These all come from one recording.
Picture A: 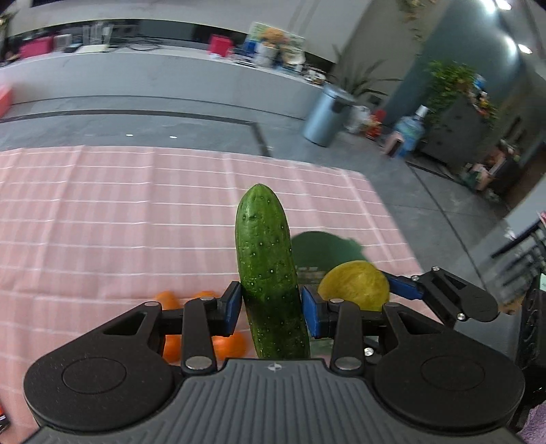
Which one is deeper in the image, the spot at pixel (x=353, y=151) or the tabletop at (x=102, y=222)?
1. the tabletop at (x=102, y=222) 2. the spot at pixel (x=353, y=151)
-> 2.
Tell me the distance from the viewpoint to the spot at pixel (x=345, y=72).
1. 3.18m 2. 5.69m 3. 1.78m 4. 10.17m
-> 3.
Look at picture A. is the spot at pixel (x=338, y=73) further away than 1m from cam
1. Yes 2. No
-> 1.
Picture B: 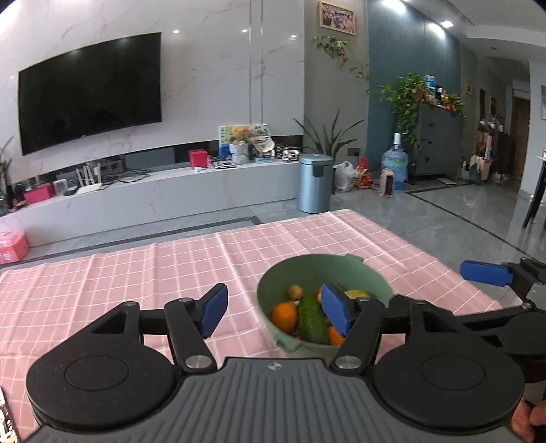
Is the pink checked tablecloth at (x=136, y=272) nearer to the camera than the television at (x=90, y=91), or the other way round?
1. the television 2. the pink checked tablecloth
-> 2.
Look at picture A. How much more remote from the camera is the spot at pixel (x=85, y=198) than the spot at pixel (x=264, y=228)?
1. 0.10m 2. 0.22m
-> 2.
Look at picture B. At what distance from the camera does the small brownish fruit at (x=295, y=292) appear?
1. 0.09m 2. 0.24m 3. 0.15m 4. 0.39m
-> 4.
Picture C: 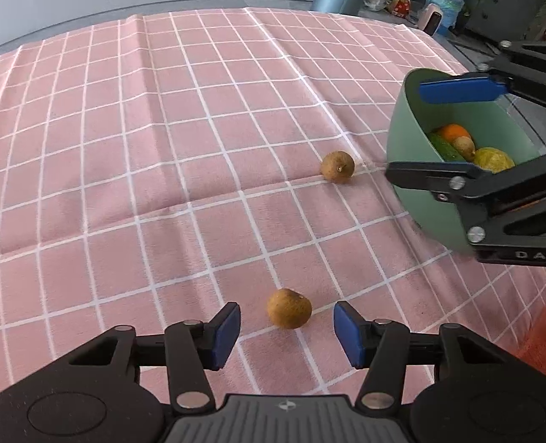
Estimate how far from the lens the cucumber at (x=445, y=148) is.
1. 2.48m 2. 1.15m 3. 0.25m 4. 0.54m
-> 3.
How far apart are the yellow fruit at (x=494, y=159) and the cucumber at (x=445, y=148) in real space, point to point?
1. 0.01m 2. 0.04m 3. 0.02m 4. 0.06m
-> 4.
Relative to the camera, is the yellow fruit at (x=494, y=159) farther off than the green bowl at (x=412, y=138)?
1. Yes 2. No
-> 1.
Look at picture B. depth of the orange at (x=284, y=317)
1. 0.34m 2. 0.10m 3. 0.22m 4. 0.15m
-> 1.
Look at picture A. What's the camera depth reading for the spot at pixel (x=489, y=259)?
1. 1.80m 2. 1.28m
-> 1.
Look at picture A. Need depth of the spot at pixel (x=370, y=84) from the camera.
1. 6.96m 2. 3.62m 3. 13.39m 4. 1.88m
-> 4.
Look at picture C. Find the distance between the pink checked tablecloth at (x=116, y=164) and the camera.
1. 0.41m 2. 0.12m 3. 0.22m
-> 3.
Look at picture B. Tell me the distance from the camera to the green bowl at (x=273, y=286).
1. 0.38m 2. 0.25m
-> 1.
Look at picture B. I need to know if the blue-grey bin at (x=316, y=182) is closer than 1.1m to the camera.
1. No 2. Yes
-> 1.
